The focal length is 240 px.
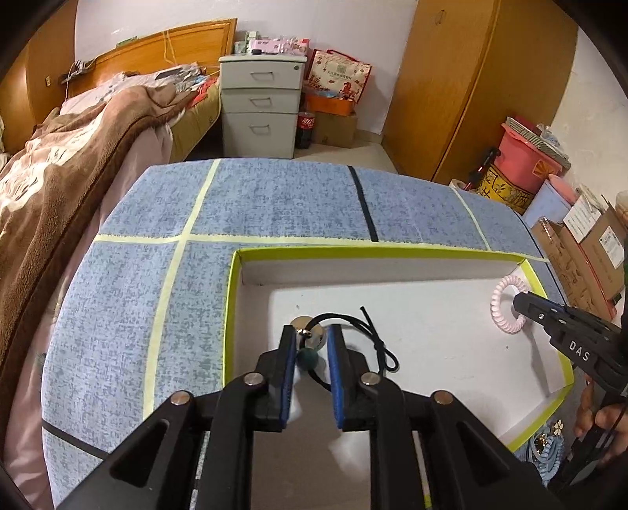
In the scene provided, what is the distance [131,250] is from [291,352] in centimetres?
15.9

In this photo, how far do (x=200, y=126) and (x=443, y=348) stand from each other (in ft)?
3.54

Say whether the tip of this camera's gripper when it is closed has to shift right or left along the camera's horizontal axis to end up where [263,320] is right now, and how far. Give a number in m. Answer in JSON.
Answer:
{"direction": "left", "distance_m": 0.028}

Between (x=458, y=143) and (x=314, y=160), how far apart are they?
30.35 inches

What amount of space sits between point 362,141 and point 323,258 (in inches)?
65.80

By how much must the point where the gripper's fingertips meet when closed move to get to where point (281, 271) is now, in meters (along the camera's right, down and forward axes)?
(-0.018, -0.034, 0.019)

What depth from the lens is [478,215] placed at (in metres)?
0.26

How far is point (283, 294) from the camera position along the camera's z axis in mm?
155

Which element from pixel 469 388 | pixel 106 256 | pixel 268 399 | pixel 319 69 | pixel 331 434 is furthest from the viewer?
pixel 319 69

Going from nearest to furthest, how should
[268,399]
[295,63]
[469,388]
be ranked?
[268,399], [469,388], [295,63]

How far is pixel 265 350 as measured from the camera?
131mm

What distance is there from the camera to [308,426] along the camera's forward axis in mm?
108

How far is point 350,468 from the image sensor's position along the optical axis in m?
0.10

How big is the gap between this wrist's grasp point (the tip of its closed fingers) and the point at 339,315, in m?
0.03

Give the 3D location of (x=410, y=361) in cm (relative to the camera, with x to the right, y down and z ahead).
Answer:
(6.4, 5.8, 13.7)

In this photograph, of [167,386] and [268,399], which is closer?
[268,399]

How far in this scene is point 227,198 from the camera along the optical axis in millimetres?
205

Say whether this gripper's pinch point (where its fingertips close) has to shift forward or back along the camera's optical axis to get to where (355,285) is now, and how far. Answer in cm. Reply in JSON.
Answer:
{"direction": "forward", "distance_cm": 3.5}

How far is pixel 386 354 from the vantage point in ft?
0.45

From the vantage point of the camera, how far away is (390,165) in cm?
135.9

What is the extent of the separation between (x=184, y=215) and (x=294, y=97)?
3.488 ft

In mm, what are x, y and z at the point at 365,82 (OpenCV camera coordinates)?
(324, -1099, 1073)

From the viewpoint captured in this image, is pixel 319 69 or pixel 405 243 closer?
pixel 405 243

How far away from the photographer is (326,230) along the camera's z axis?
0.647ft

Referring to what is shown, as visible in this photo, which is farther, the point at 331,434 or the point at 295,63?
the point at 295,63

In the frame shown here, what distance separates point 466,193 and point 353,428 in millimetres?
352

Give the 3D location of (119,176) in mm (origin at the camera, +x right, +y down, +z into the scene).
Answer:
(-409, -201, 369)
